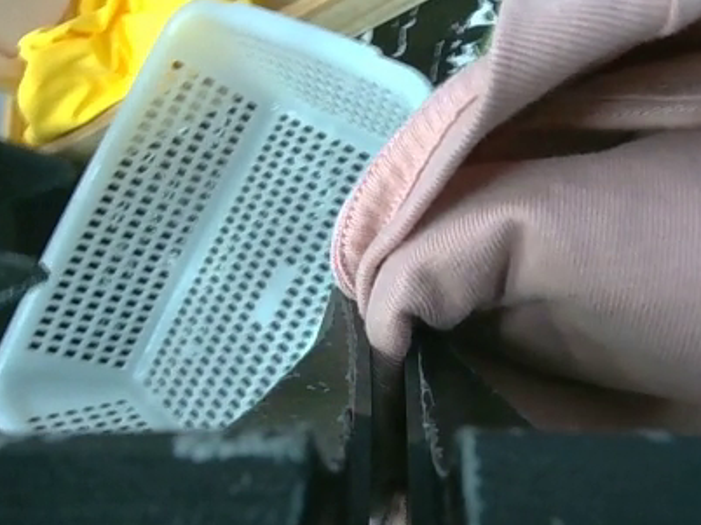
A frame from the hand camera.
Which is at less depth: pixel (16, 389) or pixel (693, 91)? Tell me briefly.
Pixel (693, 91).
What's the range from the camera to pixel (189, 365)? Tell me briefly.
Depth: 56.1 centimetres.
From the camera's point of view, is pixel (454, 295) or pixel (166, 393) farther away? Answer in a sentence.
That would be pixel (166, 393).
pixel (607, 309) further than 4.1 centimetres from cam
yes
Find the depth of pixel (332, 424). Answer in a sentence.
Its depth is about 7.9 centimetres.
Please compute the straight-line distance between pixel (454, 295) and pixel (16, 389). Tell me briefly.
Approximately 51.2 centimetres.
